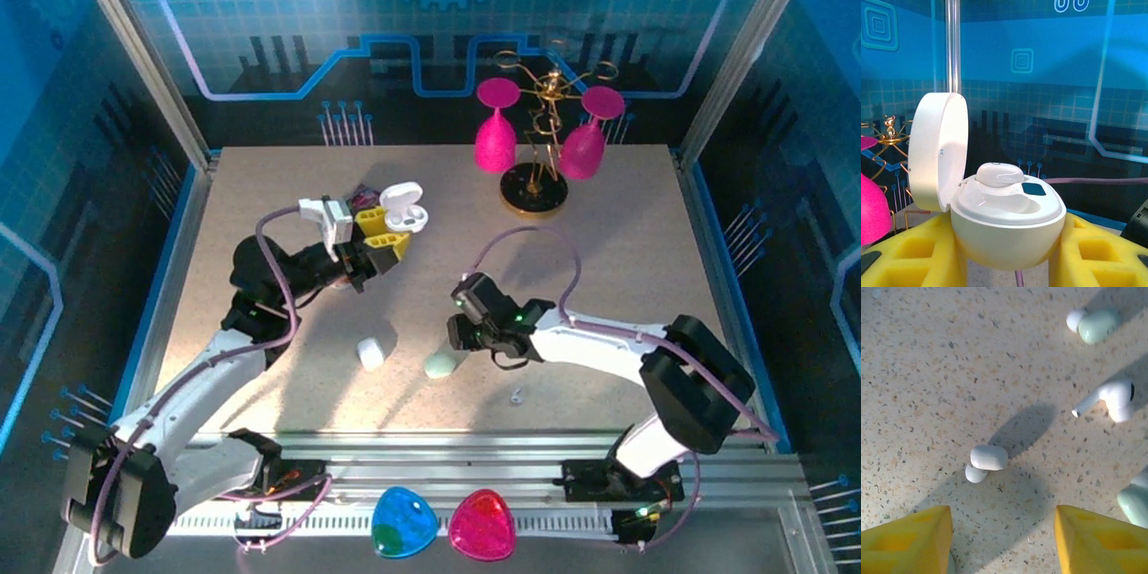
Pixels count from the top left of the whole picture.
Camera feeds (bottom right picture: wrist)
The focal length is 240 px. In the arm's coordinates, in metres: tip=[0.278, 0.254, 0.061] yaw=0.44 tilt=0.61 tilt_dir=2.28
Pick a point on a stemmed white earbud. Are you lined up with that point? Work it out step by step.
Stemmed white earbud: at (1109, 398)
Spot straight below the gripper: (1017, 498)
Error right in the image ≈ 0.050 m
Error up in the image ≈ 0.053 m
Image right, in the arm's axes = (cos(yaw), sin(yaw)) = (cos(0.44), sin(0.44)) = (0.905, 0.426)
Image up, in the arm's axes = (-sin(yaw), cos(yaw)) = (-0.426, 0.905)
Move = error right · image right + error up · image up = 0.050 · (0.905, 0.426) + 0.053 · (-0.426, 0.905) = (0.023, 0.069) m
Goal = tip + move = (0.278, 0.254) + (0.023, 0.069) = (0.301, 0.323) m
Distance to move = √(0.023² + 0.069²) = 0.073 m
Lined up (within 0.02 m)? 0.073 ≥ 0.02, so no
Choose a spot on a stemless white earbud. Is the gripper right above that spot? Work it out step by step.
Stemless white earbud: at (986, 460)
Spot straight below the gripper: (1017, 498)
Error right in the image ≈ -0.017 m
Error up in the image ≈ 0.021 m
Image right, in the arm's axes = (cos(yaw), sin(yaw)) = (cos(0.44), sin(0.44)) = (0.905, 0.426)
Image up, in the arm's axes = (-sin(yaw), cos(yaw)) = (-0.426, 0.905)
Move = error right · image right + error up · image up = -0.017 · (0.905, 0.426) + 0.021 · (-0.426, 0.905) = (-0.024, 0.012) m
Goal = tip + move = (0.278, 0.254) + (-0.024, 0.012) = (0.254, 0.266) m
Distance to move = √((-0.024)² + 0.012²) = 0.027 m
Lined up (within 0.02 m)? 0.027 ≥ 0.02, so no
